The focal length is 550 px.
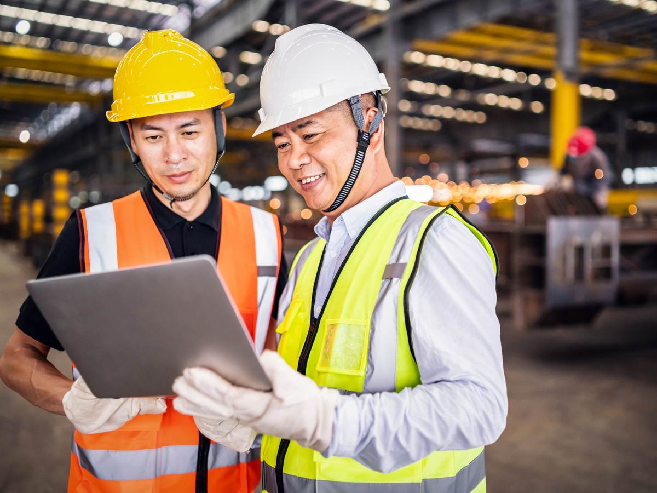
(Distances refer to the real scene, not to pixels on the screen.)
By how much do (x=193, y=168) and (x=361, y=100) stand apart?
0.59 meters

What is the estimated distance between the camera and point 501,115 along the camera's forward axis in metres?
25.7

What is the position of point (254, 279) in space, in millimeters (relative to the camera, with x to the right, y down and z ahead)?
(-254, 112, 1905)

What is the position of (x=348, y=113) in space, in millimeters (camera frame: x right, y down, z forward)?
(55, -367, 1527)

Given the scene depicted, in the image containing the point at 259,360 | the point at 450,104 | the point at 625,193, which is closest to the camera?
the point at 259,360

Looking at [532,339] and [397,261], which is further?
[532,339]

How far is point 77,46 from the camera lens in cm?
1964

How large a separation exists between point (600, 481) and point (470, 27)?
10.4m

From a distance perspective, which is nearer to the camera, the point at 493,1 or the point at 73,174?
the point at 493,1

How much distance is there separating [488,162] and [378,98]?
814 inches

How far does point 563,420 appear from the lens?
472 centimetres

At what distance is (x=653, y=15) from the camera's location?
14.4 meters

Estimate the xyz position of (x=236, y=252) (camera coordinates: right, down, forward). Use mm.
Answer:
(-315, 20, 1897)

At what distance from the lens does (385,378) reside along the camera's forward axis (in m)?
1.30

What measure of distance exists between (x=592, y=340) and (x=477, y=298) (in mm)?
6958

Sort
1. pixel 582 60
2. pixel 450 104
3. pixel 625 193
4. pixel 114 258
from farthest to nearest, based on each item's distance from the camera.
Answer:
pixel 450 104 → pixel 582 60 → pixel 625 193 → pixel 114 258

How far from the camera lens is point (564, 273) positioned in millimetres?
6086

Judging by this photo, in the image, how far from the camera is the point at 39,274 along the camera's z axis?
1693 millimetres

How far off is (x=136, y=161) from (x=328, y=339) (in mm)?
967

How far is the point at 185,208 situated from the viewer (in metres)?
1.85

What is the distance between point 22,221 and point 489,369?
70.1 feet

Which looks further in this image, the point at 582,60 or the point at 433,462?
the point at 582,60

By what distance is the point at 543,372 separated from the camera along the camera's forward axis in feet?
19.9
